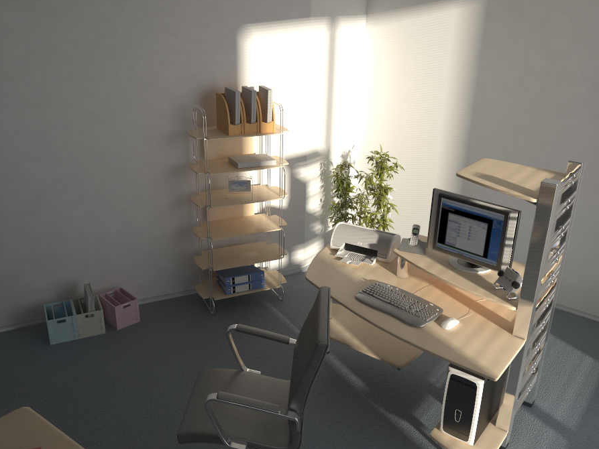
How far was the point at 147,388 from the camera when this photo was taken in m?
3.74

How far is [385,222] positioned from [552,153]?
56.0 inches

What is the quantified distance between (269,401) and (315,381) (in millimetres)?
1006

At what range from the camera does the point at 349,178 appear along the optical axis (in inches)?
205

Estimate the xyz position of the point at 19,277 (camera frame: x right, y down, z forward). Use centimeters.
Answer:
(-198, 37, 425)

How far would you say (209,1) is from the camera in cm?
415

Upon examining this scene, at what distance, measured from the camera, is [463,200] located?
328 cm

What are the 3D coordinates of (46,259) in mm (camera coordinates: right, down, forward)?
(-1808, 247, 4284)

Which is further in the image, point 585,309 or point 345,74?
point 345,74

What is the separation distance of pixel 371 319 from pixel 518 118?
233 cm

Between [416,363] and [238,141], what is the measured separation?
2.08 m

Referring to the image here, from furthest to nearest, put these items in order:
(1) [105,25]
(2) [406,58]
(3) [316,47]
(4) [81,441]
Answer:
(2) [406,58] → (3) [316,47] → (1) [105,25] → (4) [81,441]

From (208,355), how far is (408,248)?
157 cm

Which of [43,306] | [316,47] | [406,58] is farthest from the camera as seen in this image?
[406,58]

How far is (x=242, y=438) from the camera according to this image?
2.61 meters

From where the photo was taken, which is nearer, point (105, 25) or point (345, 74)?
point (105, 25)

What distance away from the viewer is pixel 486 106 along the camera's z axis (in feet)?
15.4

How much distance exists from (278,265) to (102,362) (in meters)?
1.74

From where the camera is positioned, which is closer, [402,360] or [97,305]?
[402,360]

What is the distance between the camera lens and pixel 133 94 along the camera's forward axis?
4145mm

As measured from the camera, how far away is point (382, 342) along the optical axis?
3773mm

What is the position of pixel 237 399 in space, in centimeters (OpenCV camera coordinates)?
(-26, 73, 248)

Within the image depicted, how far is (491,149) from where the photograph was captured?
4.76 metres
